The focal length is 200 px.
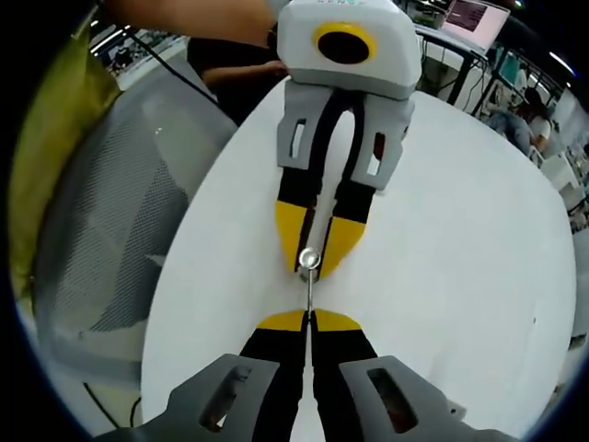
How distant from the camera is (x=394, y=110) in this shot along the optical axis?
0.09m

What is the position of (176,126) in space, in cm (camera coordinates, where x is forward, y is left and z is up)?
(19.2, 16.6, 12.9)

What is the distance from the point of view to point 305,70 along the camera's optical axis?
0.08m

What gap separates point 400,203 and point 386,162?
0.12 meters

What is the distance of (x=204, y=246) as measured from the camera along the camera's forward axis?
7.54 inches

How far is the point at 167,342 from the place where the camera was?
0.481 ft

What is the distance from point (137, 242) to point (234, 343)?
16.8 centimetres

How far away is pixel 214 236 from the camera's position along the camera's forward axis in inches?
7.70

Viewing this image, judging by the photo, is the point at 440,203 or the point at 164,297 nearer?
the point at 164,297

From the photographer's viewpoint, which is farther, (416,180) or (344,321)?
(416,180)

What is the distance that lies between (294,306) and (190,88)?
30.2 centimetres

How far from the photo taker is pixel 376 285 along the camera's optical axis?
17.0cm

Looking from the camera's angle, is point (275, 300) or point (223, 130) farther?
point (223, 130)

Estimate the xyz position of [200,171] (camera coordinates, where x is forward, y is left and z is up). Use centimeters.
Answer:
(24.2, 14.5, 7.6)

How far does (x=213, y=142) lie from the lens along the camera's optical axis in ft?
0.81

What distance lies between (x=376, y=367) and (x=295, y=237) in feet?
0.30

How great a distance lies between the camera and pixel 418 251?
0.18 m

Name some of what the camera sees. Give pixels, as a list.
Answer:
- cotter pin (310,286)
